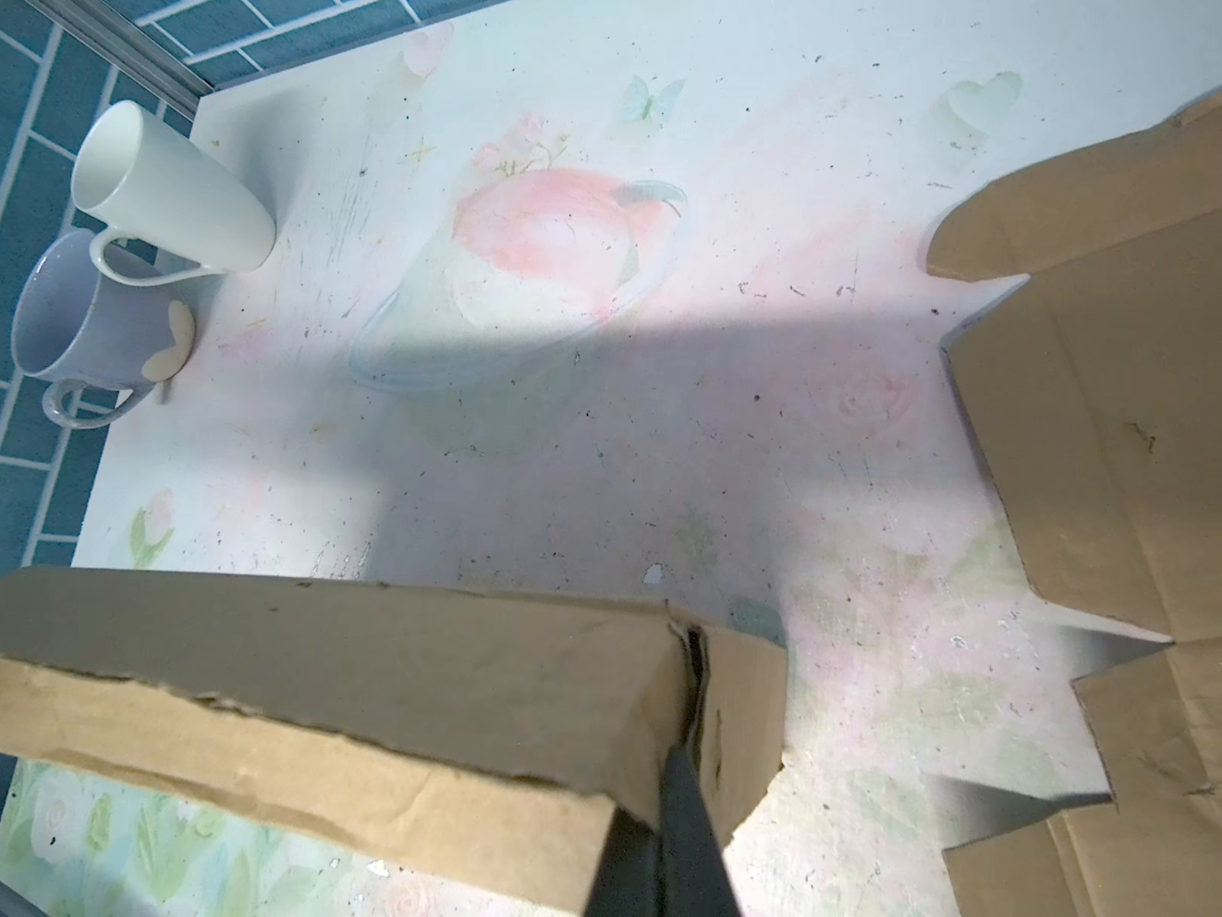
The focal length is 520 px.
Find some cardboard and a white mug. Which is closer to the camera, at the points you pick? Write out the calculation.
Cardboard: at (145, 670), depth ≈ 11.5 cm
White mug: at (150, 186), depth ≈ 36.8 cm
Compare the depths: 11.5 < 36.8
Closer to the camera: cardboard
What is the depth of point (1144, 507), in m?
0.216
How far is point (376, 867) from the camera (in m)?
0.309
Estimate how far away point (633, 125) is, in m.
0.347
